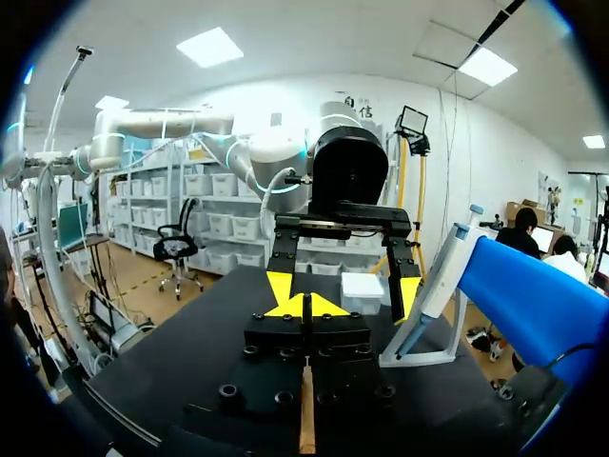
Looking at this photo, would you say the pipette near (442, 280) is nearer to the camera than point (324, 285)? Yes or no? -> Yes.
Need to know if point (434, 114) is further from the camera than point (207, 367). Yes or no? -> Yes.
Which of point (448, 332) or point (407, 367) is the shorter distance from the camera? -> point (407, 367)
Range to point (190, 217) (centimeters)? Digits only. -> 202.1
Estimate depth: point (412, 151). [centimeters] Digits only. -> 183.2
